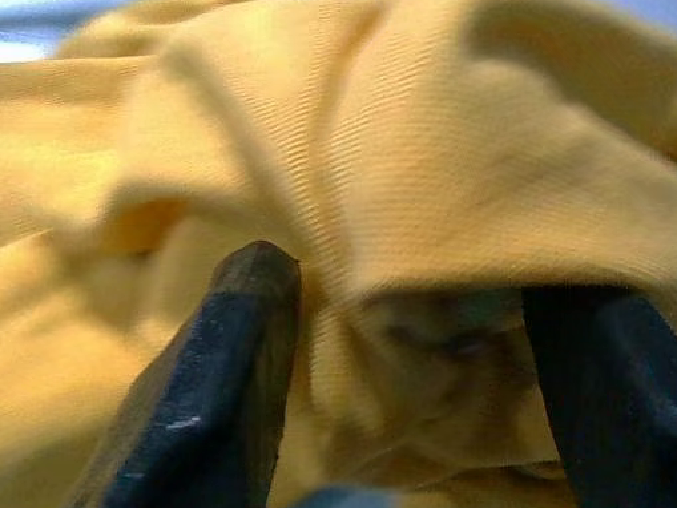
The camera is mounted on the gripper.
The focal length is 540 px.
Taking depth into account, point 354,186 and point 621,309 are 3.9 cm apart.
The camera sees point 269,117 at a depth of 8.7 cm.
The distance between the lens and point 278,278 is 8.0 cm.
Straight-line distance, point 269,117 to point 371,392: 4.9 cm.
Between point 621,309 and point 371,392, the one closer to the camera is point 621,309.
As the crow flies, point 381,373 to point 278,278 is 2.6 cm.
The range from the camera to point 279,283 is 7.9 cm.
